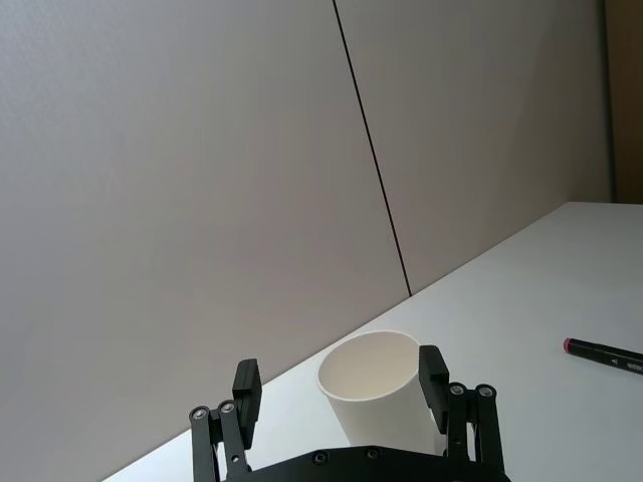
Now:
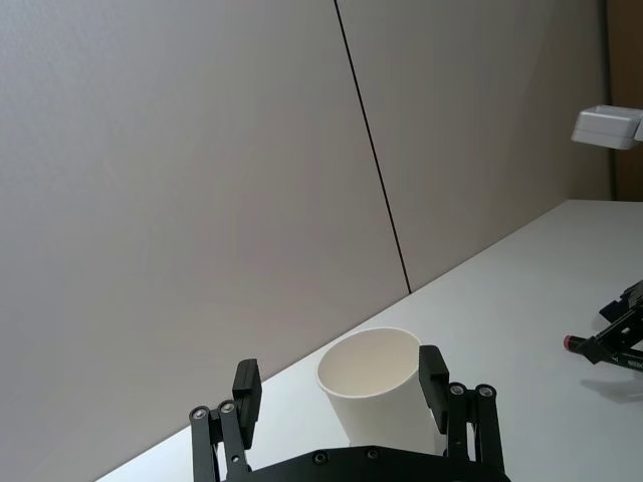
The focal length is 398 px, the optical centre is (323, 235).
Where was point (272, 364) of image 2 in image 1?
[272, 367]
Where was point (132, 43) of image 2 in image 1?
[133, 47]
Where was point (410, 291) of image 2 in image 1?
[410, 294]
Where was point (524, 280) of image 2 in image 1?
[524, 283]
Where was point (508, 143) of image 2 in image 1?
[508, 145]
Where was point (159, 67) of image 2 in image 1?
[160, 71]
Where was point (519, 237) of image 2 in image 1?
[519, 239]
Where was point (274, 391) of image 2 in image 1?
[275, 393]
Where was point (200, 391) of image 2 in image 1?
[200, 393]
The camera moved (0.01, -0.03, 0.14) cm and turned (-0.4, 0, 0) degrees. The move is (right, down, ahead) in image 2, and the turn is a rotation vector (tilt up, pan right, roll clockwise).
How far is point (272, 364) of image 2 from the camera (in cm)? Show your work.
Same point in image 1: (272, 367)
Lens distortion: small
Corrected for the turn = (272, 367) rotated by (0.4, 0, 0) degrees = (272, 364)
Parallax in x = 272 − 272 = 0 px, too small to triangulate
Depth by eye ≈ 52.2 cm
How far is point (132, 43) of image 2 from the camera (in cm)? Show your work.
Same point in image 1: (133, 47)
Lens distortion: small
Corrected for the turn = (133, 47) rotated by (0.4, 0, 0) degrees = (132, 44)
Parallax in y = 44 − 43 = 1 px, too small to triangulate
Depth by eye ≈ 39.7 cm
